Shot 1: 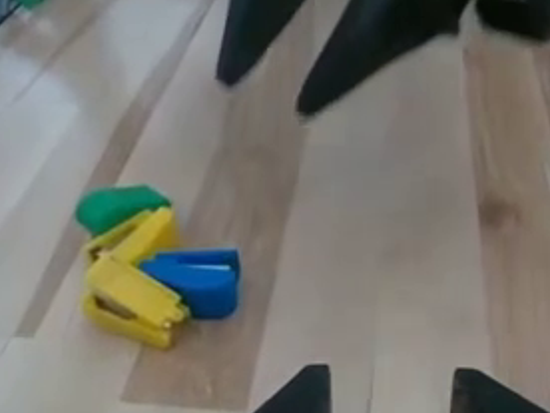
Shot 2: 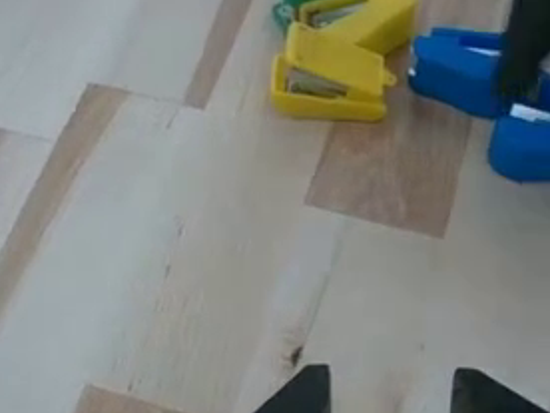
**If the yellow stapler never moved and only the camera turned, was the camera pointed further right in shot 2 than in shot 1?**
no

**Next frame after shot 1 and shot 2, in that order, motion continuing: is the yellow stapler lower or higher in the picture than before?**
higher

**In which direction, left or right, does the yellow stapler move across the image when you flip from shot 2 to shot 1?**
left

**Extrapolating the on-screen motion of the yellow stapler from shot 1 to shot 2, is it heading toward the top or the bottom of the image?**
the top

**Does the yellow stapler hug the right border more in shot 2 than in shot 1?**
yes

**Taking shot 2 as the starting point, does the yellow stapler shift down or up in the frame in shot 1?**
down

